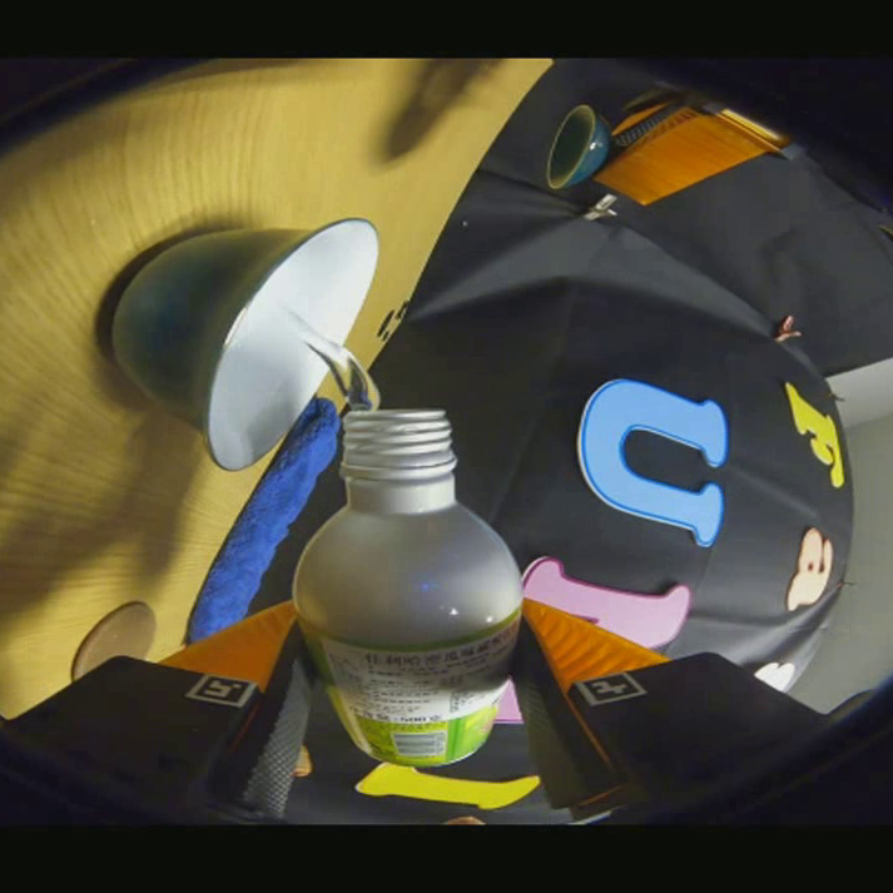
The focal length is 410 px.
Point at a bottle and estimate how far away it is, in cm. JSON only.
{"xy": [405, 584], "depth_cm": 9.4}
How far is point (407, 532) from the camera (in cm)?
10.0
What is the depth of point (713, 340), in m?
0.501
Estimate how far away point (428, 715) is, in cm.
10.0
